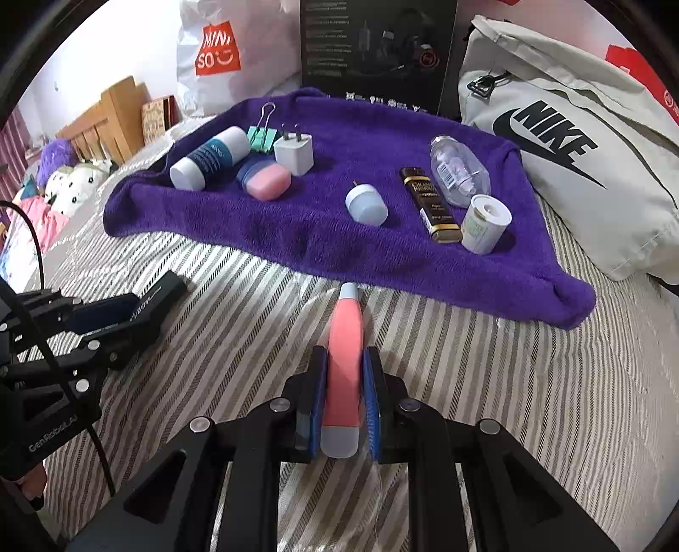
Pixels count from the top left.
pixel (253, 133) to the white charger located at (294, 153) straight line:
8.4 centimetres
distance between pixel (186, 195) and the green binder clip located at (261, 136):
12.4 centimetres
camera range to the towel located at (296, 237):
13.5 centimetres
depth to the small white plug located at (366, 204):
15.4 centimetres
Distance (the small white plug located at (366, 204), the blue-and-white bottle located at (210, 159)):
14.0 centimetres
which farther the blue-and-white bottle located at (210, 159) or the green binder clip located at (261, 136):
The green binder clip
